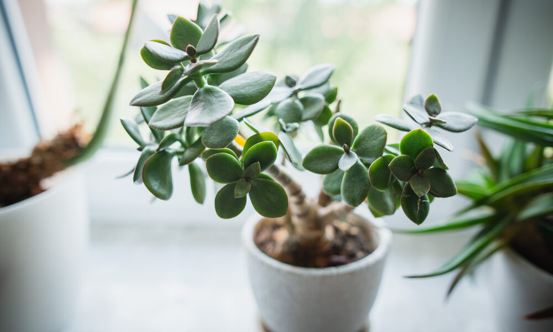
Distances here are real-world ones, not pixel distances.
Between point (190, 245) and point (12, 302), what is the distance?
0.35 metres

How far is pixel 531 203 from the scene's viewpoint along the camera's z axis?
490 millimetres

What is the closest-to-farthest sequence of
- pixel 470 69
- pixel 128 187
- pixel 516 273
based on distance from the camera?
1. pixel 516 273
2. pixel 470 69
3. pixel 128 187

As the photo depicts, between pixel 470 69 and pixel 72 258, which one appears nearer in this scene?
pixel 72 258

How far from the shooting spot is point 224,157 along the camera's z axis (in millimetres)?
280

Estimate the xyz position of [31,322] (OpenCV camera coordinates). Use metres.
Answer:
(-0.34, 0.22, 0.48)

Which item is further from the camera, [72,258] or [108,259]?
[108,259]

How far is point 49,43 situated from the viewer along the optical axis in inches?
30.2

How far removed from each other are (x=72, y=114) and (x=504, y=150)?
748 mm

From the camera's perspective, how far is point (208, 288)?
2.14ft

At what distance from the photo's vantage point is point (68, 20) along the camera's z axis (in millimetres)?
771

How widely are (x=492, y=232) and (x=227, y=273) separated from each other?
0.47 metres

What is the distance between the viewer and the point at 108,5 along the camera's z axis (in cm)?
75

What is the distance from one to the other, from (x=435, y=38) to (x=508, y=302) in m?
0.45

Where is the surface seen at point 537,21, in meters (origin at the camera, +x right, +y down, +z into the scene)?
(0.46, -0.25, 0.61)

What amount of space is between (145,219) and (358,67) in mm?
602

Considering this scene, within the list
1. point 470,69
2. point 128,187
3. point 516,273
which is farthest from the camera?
point 128,187

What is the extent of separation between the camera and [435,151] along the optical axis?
27 centimetres

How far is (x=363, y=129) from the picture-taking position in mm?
297

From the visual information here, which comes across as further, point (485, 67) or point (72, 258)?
point (485, 67)

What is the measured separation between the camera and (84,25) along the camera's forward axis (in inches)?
30.6

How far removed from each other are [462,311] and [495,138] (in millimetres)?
355

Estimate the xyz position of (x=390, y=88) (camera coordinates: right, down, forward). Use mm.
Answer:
(255, -172, 774)
